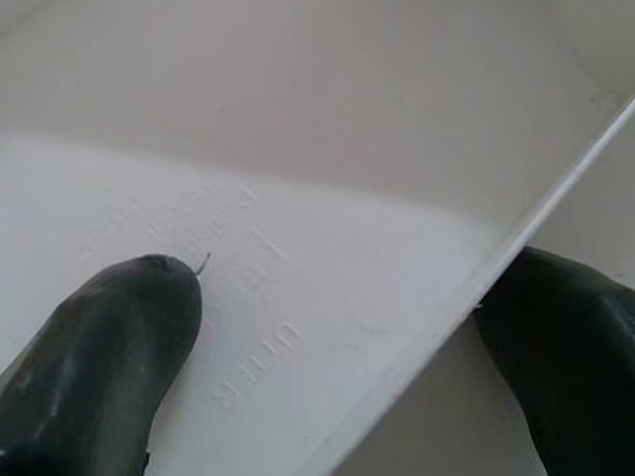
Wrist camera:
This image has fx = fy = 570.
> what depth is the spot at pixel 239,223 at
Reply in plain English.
The camera is 12.1 centimetres from the spot at pixel 239,223.
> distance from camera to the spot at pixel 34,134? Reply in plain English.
Close to 14.8 centimetres.
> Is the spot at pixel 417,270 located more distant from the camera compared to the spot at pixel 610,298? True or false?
true
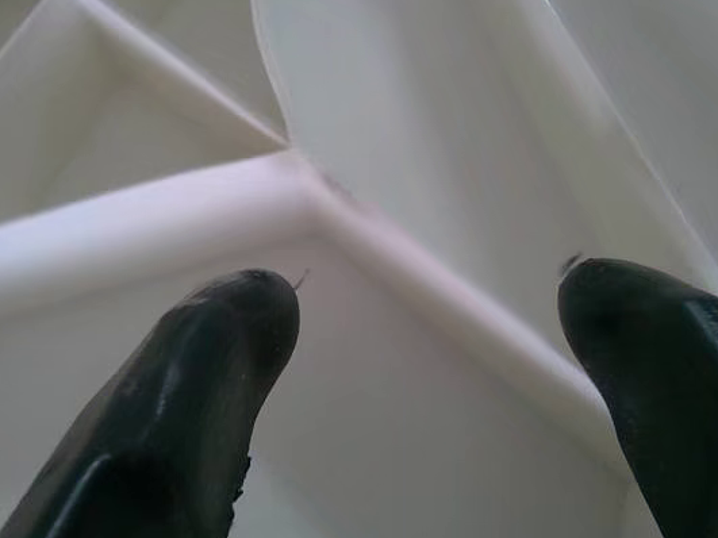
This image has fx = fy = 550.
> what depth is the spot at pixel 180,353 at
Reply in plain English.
The camera is 6.7 centimetres from the spot at pixel 180,353.
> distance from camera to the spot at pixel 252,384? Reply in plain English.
Close to 8.2 centimetres.
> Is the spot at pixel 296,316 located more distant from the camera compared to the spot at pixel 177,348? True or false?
true
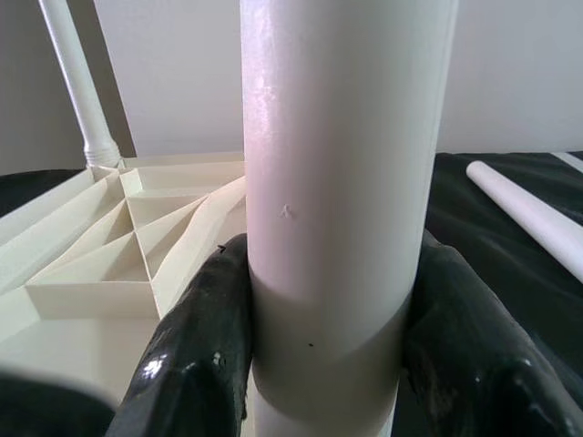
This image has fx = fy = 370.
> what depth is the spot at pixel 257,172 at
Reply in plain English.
The camera is 6.6 centimetres from the spot at pixel 257,172.
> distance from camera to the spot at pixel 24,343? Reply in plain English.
Close to 25.7 centimetres.
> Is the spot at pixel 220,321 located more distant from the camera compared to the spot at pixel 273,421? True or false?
false
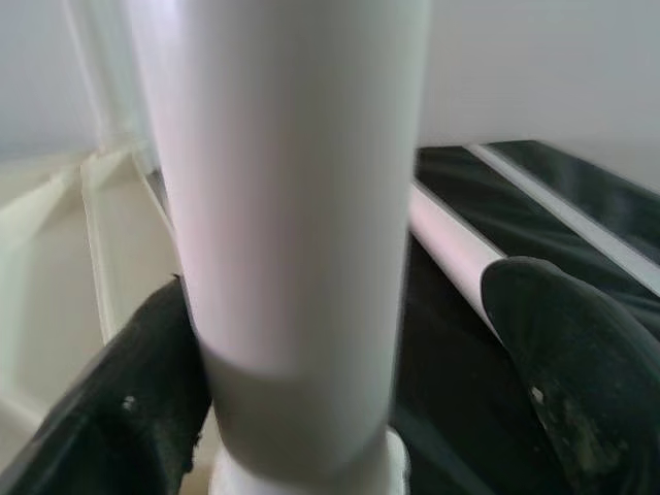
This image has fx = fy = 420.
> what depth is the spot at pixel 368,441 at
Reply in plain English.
The camera is 7.4 centimetres from the spot at pixel 368,441.
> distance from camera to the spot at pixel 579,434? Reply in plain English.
Close to 6.5 centimetres.
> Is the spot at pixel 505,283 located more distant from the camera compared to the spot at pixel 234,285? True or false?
true
